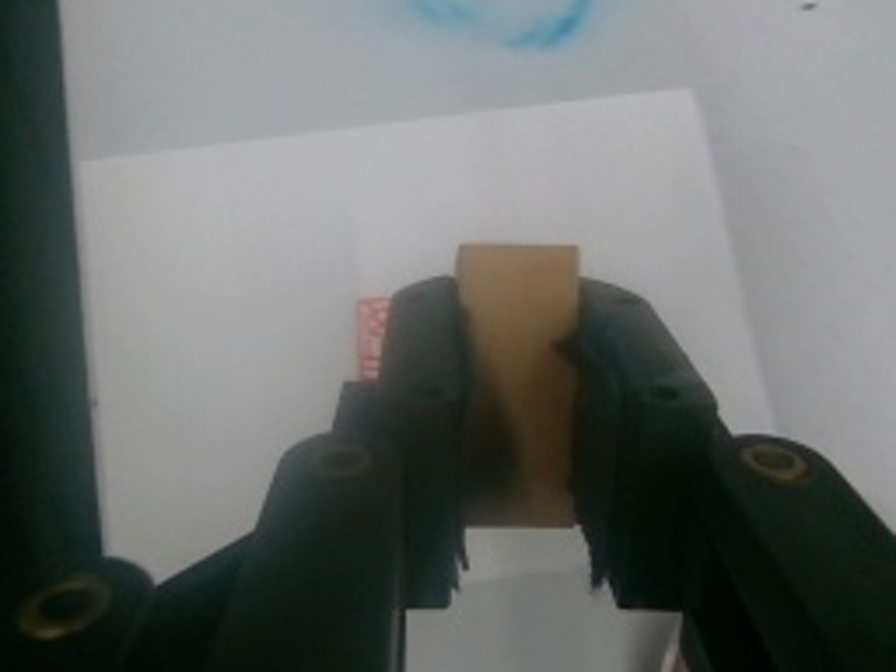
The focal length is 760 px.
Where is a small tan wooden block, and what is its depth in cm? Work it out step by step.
Pixel: (516, 278)
Opposite edges: (516, 246), (516, 523)
Size in the image = 523 − 246 = 277 px
Physical size ≈ 3.7 cm
Distance = focal length × physical size ÷ size in the image = 760 × 3.7 ÷ 277 = 10.2 cm
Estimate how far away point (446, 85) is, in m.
0.18
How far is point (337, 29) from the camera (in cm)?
18.0
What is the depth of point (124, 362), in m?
0.16
